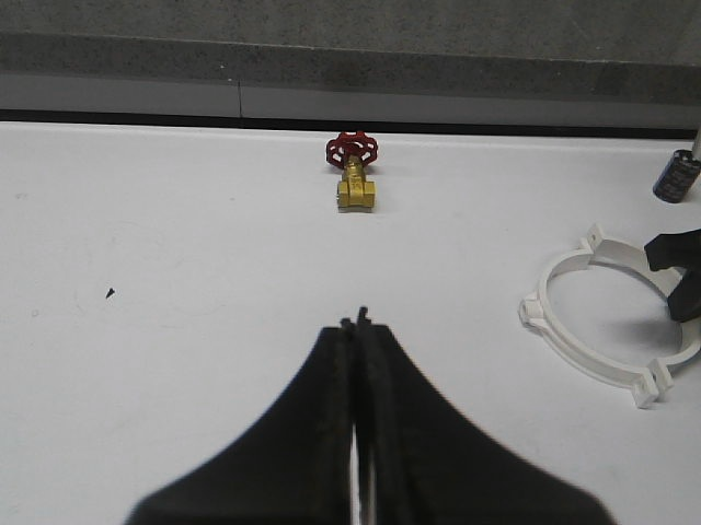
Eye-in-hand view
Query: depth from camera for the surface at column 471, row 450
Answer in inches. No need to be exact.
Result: 3 inches
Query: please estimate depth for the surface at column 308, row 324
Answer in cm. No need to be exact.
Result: 41 centimetres
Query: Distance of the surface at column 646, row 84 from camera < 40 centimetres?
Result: no
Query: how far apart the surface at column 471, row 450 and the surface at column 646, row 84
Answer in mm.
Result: 619 millimetres
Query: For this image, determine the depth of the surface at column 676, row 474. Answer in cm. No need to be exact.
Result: 34 centimetres
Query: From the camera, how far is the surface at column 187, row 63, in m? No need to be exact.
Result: 0.53 metres
